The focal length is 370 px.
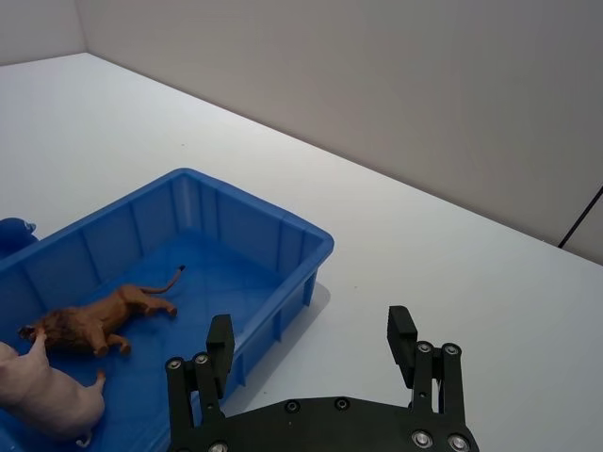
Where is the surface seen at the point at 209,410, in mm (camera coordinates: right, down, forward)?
(-31, 60, 120)

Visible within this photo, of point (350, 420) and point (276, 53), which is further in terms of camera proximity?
point (276, 53)

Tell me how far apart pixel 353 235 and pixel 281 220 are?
126 millimetres

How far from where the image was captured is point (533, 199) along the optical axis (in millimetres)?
453

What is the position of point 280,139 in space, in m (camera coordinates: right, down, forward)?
(-0.036, -0.133, 0.573)

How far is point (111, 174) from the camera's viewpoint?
45.4cm

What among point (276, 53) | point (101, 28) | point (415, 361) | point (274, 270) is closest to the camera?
point (415, 361)

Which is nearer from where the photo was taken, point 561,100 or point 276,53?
point 561,100

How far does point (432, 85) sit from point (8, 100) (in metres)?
0.62

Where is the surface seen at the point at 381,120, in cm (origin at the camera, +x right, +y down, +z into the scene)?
(10.6, -14.4, 50.3)

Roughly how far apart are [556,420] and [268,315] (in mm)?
239

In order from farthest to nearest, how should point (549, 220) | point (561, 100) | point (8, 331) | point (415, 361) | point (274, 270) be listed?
point (549, 220) → point (561, 100) → point (274, 270) → point (8, 331) → point (415, 361)

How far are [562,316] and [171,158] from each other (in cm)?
49.0

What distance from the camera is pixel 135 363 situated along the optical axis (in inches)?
10.82

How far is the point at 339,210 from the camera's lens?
454 millimetres

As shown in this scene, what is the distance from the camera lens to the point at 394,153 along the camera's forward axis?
1.701 ft

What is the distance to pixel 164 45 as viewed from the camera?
0.64 m

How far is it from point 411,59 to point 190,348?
1.312 ft

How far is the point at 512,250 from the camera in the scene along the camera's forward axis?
17.11 inches

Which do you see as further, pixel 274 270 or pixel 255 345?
pixel 274 270

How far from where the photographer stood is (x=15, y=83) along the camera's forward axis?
0.61 metres

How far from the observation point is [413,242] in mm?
423

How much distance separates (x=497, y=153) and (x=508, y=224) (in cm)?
10.1
